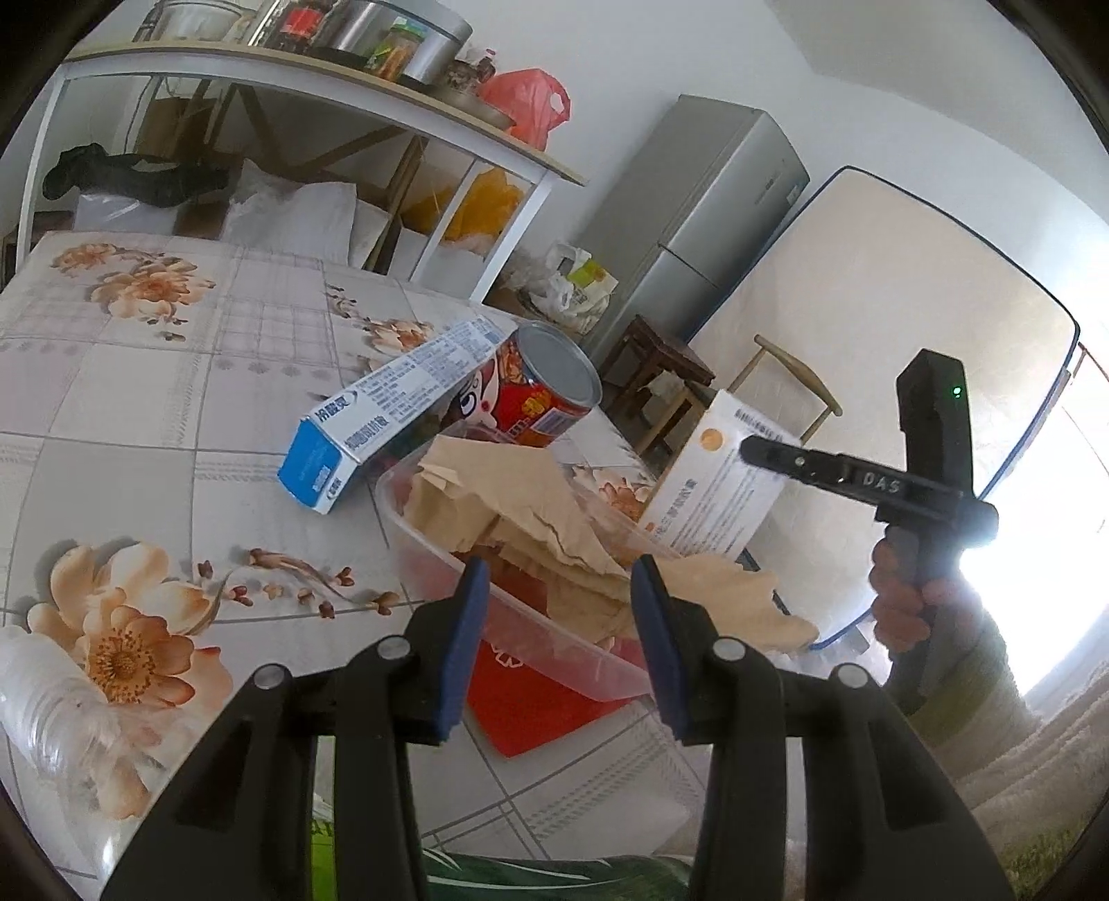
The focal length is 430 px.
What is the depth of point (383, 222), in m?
1.072
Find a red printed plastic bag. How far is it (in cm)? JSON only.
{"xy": [525, 101], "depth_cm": 67.4}
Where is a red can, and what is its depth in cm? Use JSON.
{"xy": [540, 382], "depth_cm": 22.3}
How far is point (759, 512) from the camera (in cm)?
25.7
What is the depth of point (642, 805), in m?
0.154
